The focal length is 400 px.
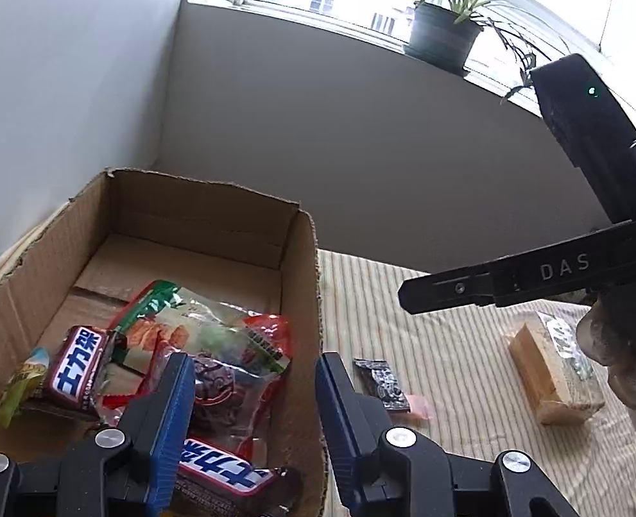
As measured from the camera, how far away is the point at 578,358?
310 mm

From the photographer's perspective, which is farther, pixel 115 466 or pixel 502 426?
pixel 502 426

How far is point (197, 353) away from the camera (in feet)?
0.732

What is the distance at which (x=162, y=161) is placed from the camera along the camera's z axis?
28.81 inches

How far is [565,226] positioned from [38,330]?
1.107m

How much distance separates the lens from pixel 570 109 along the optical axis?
0.141m

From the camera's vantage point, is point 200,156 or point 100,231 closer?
point 100,231

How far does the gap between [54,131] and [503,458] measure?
384 millimetres

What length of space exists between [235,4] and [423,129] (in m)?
0.876

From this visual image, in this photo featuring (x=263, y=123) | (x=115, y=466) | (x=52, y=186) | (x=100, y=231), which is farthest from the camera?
(x=263, y=123)

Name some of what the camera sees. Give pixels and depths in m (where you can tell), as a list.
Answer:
- large green-and-red bag (192, 317): 0.242 m
- cardboard box (301, 285)
- wrapped tan cake (555, 374): 0.287 m

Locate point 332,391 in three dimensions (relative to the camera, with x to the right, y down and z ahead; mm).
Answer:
(4, 33, 95)

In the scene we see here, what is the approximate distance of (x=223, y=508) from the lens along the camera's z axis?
0.129 metres

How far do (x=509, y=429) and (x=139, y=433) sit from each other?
0.293 meters

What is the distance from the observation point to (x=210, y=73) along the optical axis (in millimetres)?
644

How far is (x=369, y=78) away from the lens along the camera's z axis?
0.677 metres

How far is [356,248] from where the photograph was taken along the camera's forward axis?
0.891 m

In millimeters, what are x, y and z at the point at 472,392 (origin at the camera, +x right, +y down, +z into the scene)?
(129, 107, 292)
